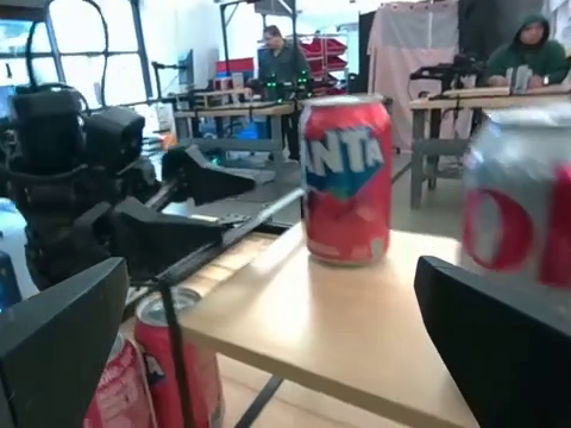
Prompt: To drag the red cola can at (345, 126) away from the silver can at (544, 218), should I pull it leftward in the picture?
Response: yes

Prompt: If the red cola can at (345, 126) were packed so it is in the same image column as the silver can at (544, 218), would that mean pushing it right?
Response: yes

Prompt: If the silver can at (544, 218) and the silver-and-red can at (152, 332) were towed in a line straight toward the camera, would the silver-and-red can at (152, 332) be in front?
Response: no

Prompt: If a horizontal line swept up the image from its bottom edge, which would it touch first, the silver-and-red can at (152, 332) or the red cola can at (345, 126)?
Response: the silver-and-red can

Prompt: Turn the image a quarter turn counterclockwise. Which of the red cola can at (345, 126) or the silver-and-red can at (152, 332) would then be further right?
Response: the silver-and-red can

